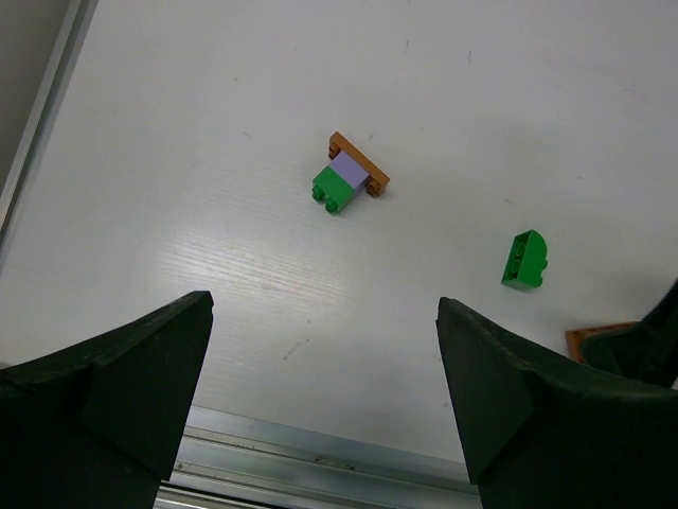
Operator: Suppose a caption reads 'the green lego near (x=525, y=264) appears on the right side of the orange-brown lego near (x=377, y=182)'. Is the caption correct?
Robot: yes
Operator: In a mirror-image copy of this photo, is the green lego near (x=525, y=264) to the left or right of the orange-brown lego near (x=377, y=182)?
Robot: left
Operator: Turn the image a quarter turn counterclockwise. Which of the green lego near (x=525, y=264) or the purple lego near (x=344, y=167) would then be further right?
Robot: the green lego
